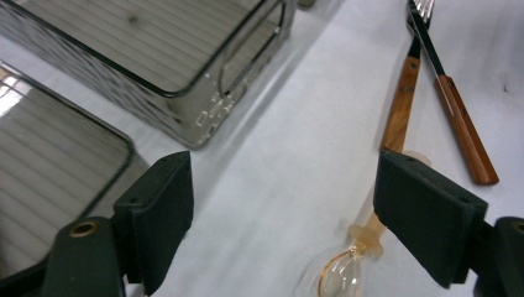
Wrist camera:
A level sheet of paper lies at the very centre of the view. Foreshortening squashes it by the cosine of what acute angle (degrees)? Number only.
23

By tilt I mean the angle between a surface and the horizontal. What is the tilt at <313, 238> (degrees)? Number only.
0

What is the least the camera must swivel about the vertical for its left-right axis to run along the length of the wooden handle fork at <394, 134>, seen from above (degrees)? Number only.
68

